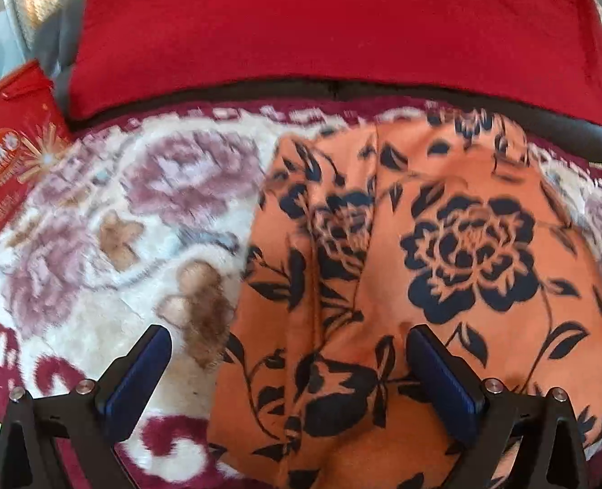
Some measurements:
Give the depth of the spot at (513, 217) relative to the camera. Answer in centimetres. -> It's about 13 centimetres away.
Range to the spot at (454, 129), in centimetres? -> Roughly 18 centimetres.
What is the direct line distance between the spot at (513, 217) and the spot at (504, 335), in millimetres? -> roughly 70 millimetres
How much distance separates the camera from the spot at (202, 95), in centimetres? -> 38 centimetres.
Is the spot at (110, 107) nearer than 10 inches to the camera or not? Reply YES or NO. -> NO
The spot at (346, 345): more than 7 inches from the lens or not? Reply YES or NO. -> NO
